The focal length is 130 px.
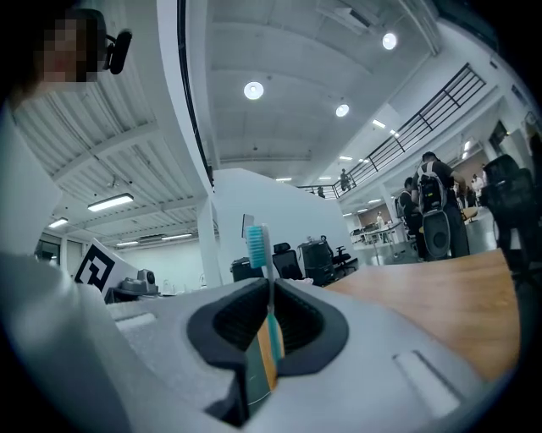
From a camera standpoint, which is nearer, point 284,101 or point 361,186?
point 284,101

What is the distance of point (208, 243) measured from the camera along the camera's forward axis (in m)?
2.005

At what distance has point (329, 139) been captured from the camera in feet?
18.717

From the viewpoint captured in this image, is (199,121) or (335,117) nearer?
(199,121)

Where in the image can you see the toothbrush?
(258, 243)

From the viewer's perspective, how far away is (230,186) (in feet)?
10.826

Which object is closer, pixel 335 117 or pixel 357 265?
pixel 357 265

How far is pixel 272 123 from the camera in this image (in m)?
4.780

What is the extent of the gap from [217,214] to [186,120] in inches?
87.46

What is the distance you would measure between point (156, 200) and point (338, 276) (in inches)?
179.99

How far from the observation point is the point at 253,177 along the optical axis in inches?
141.05

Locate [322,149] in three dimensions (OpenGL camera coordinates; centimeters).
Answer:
(276.0, 372.5, -640.1)

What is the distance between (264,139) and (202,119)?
297.5 cm

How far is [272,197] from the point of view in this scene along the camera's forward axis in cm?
351.2

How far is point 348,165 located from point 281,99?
6.283m

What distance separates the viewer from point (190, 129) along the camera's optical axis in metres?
1.232

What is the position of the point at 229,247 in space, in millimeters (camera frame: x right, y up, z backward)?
(-982, -725, -2804)

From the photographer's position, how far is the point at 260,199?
3397 millimetres
